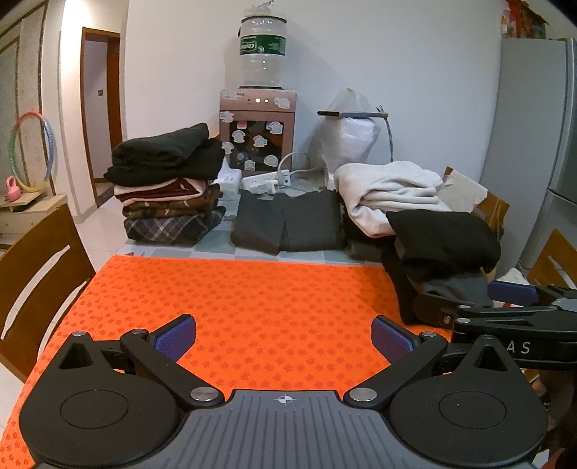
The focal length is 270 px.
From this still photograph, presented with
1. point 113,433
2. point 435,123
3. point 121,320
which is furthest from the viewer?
point 435,123

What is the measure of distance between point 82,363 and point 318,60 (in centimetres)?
123.5

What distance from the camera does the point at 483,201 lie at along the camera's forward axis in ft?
2.981

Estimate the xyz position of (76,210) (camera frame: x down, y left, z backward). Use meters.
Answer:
(-0.436, 2.186, -2.211)

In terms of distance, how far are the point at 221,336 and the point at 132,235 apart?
360mm

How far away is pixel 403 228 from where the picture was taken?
1.430 feet

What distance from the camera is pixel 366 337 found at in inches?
16.58

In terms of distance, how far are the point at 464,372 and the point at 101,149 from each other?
13.698 feet

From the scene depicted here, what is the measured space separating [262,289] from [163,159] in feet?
1.098

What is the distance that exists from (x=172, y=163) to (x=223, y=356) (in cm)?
38.6

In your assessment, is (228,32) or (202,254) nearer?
(202,254)

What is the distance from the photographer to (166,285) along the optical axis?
0.490 metres

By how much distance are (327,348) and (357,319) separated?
85mm

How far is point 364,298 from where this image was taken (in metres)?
0.499

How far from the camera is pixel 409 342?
0.097 meters

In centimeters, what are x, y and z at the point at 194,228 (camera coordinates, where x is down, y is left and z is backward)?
(-5.1, 20.1, -58.3)

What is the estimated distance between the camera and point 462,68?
88.5 centimetres

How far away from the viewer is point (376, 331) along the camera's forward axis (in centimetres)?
13.2

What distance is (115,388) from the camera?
0.054 meters

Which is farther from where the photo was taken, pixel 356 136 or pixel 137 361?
pixel 356 136

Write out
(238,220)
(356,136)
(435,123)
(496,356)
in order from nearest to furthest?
(496,356), (238,220), (356,136), (435,123)

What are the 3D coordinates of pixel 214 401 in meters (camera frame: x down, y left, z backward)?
(0.037, 0.017, -0.058)

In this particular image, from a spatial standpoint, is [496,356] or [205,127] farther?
[205,127]
